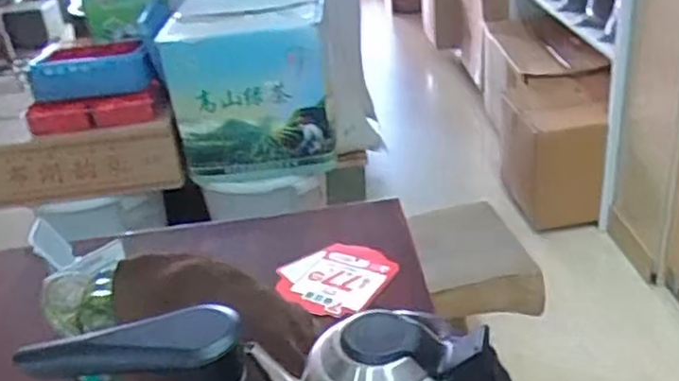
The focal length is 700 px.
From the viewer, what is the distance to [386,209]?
3.838 feet

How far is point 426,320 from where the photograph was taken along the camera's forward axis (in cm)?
82.9

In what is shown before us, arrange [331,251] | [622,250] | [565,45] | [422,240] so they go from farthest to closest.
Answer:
[565,45], [622,250], [422,240], [331,251]

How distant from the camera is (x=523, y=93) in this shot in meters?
2.479

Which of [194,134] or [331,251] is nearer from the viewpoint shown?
[331,251]

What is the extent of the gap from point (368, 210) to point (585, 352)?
2.996 feet

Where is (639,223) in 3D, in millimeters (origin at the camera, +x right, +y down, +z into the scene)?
(939, 104, 2177)

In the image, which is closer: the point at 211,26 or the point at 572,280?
the point at 211,26

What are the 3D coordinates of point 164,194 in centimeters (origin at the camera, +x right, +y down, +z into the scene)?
(-48.4, 1.0, 192.1)

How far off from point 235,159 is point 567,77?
1.322 meters

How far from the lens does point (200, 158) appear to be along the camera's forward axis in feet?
6.020

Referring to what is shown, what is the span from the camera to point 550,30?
2.777 meters

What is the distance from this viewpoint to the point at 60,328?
691 millimetres

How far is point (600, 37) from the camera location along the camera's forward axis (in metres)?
2.188

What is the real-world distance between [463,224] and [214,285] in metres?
0.985

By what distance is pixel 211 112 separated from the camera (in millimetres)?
1746

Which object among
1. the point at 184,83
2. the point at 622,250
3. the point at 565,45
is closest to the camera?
the point at 184,83

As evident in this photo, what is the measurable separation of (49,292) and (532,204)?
1810 mm

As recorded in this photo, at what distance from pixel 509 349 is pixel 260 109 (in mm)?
860

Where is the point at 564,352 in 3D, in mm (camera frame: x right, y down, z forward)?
(566, 407, 1753)

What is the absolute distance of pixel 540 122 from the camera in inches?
86.04

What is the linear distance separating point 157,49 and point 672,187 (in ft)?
4.970

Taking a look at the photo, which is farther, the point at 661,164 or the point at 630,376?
the point at 661,164
